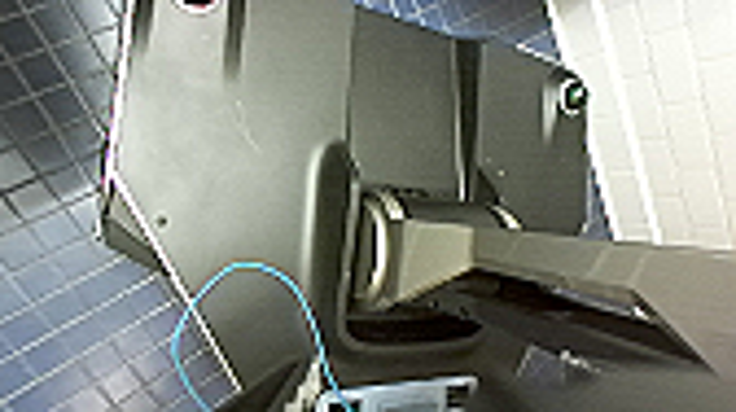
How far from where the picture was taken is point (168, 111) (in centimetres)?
36.9

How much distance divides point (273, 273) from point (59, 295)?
2.183 feet

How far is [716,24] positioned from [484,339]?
69.4 cm

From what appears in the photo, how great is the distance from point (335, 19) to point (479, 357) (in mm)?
434

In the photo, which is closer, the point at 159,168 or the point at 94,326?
the point at 159,168

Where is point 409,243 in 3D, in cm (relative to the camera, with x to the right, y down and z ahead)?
(4.1, 2.3, 34.7)

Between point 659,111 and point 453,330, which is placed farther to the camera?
point 659,111

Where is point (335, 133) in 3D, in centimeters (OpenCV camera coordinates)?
(-3.0, -9.2, 43.4)

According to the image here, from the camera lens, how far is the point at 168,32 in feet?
1.214

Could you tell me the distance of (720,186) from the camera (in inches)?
29.57

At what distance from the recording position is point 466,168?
52.6 cm

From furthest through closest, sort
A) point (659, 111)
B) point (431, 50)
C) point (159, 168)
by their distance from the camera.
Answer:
point (659, 111) > point (431, 50) > point (159, 168)

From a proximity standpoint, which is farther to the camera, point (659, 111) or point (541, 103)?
point (659, 111)

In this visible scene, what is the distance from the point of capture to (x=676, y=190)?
827mm

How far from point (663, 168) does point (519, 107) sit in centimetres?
51.9

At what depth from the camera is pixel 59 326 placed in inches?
32.14

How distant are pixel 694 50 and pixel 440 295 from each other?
2.501 ft

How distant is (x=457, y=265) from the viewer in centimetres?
29.8

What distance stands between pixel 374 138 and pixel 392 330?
23.0 centimetres

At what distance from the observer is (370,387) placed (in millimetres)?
429

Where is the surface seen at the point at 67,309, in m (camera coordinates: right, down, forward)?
(-0.610, 0.191, 0.807)

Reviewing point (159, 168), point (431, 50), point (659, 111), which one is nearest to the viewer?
point (159, 168)

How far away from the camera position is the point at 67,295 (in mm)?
801
